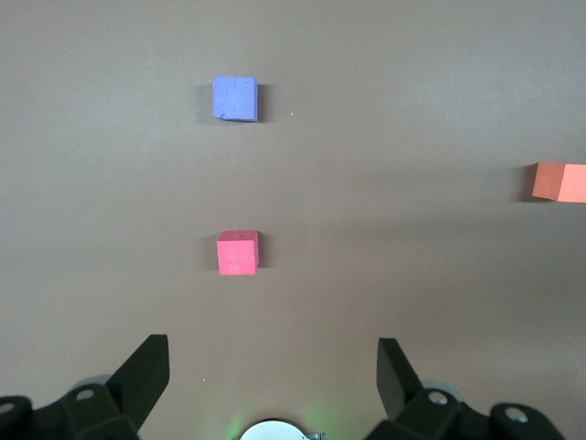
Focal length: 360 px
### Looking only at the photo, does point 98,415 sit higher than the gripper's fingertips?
no

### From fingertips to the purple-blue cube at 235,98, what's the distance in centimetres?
44.2 centimetres

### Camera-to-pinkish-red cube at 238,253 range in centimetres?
57.9 centimetres

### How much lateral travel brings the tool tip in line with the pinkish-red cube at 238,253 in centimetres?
8.4 centimetres to the left

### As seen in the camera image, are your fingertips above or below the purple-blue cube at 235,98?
below

